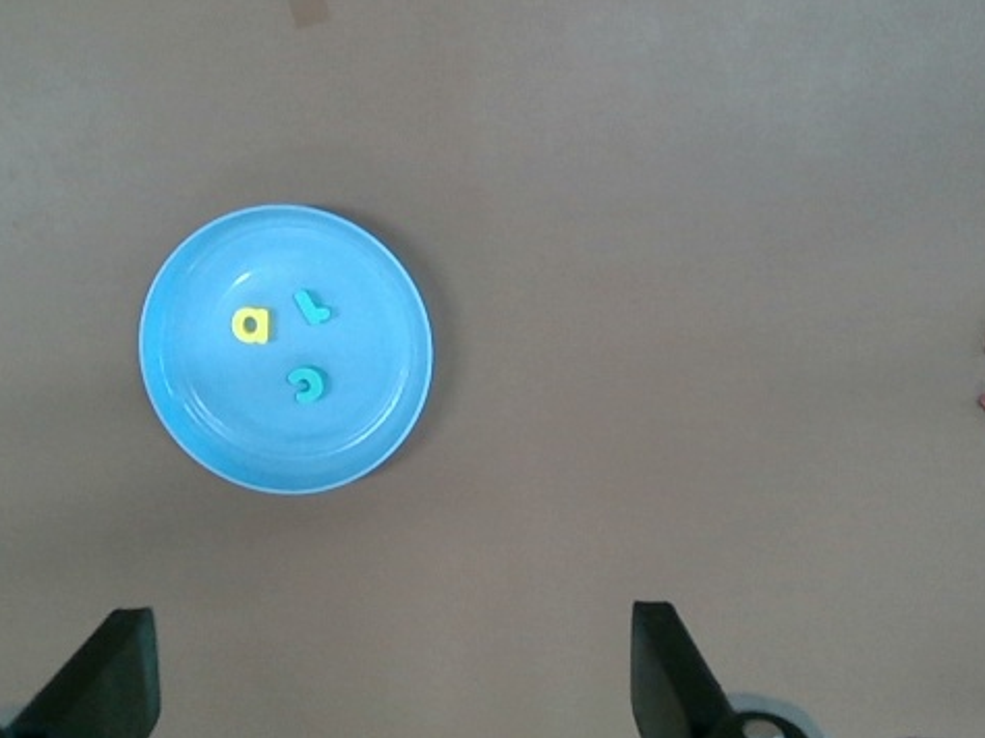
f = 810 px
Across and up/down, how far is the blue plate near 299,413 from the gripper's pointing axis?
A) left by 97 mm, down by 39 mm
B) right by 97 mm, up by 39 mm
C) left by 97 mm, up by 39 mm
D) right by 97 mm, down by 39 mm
A) left by 97 mm, down by 39 mm
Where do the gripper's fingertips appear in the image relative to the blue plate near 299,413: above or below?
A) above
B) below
B) below
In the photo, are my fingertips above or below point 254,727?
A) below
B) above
B) above
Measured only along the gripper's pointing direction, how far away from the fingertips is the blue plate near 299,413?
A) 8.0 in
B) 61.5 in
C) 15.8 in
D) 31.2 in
C) 15.8 in
